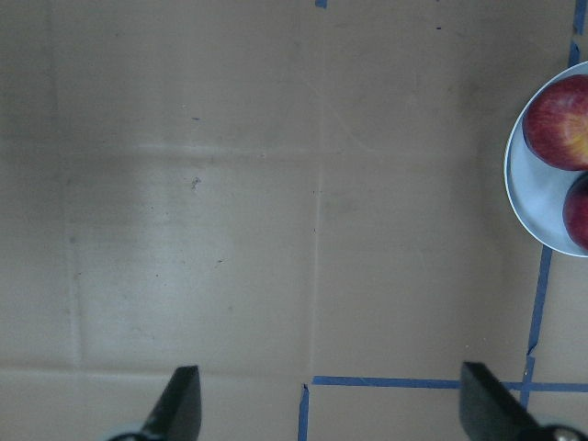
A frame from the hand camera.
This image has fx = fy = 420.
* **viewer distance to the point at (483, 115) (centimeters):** 40.3
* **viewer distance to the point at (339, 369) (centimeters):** 45.4
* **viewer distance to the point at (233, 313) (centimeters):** 44.3
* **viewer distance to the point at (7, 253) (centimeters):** 43.0
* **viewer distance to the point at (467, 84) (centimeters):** 39.8
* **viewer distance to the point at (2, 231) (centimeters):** 42.6
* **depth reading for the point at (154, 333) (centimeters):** 44.7
